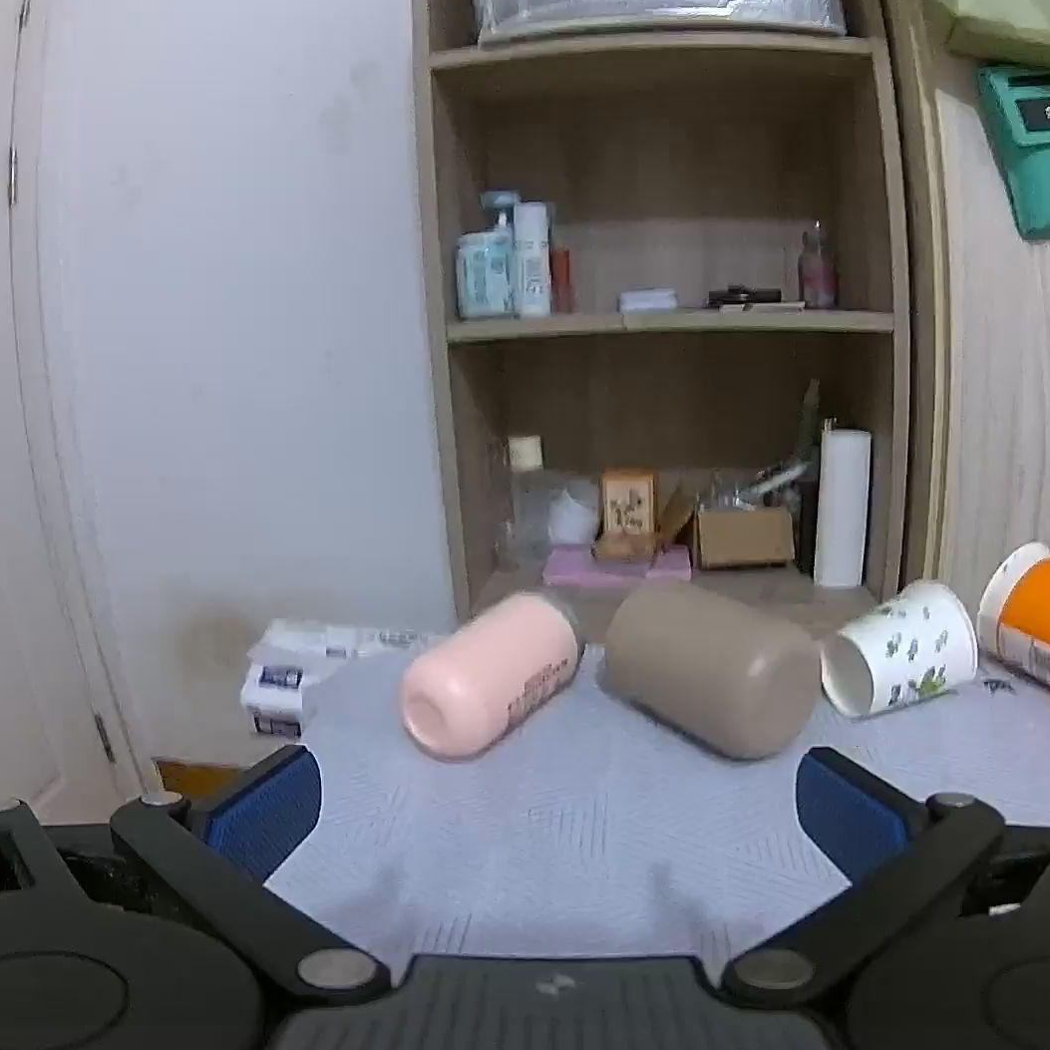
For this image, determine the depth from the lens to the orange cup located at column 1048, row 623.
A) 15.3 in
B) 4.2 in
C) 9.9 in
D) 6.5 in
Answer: A) 15.3 in
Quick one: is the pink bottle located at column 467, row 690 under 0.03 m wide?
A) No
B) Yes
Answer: A) No
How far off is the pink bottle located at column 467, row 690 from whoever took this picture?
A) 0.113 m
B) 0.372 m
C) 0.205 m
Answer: B) 0.372 m
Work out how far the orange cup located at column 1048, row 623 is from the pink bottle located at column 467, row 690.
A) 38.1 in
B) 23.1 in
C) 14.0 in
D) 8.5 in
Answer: C) 14.0 in
